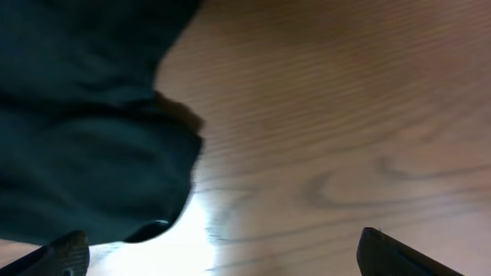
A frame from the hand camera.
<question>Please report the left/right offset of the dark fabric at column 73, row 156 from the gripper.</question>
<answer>4.2 inches left</answer>
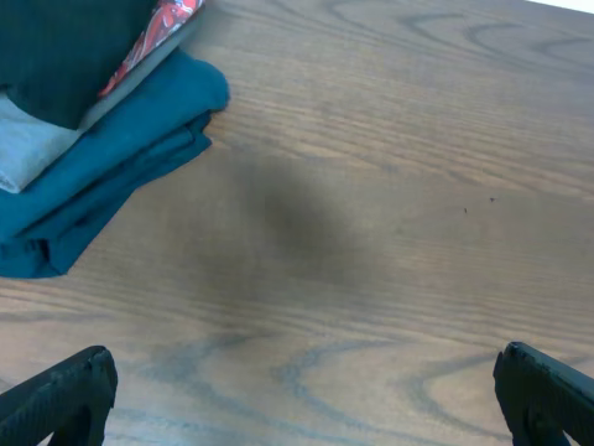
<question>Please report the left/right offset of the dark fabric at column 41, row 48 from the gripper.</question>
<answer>6.6 inches left</answer>
